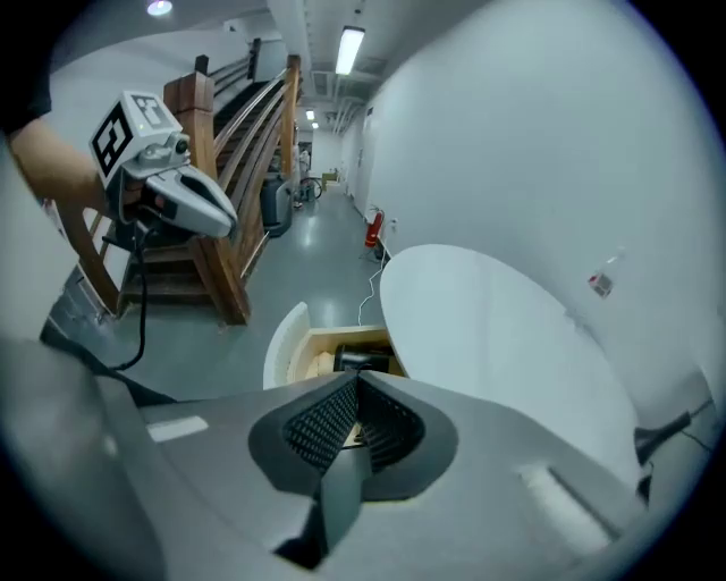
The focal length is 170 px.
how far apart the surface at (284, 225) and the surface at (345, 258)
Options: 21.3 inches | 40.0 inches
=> 40.0 inches
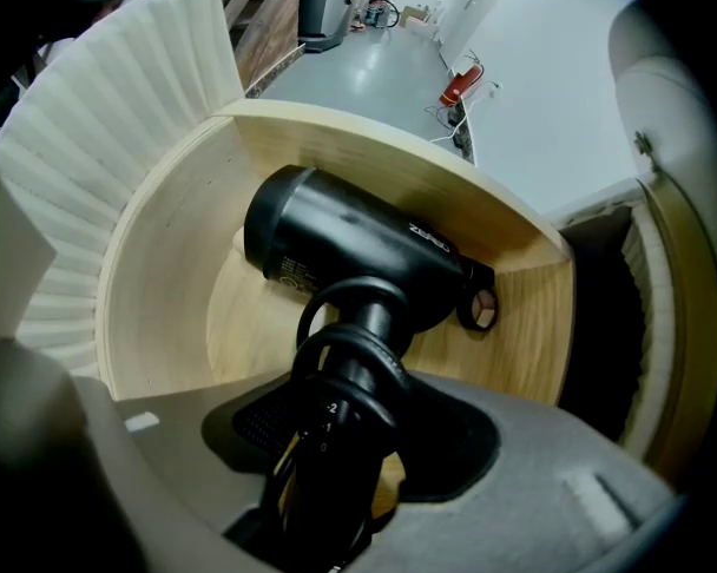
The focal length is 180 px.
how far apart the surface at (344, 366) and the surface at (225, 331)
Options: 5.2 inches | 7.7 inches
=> 5.2 inches
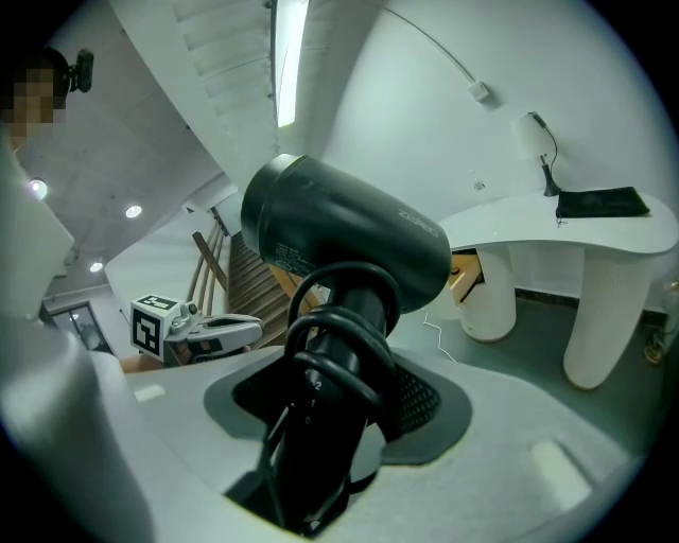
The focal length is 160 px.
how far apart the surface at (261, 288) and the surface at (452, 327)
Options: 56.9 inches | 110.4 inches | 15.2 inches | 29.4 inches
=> 110.4 inches
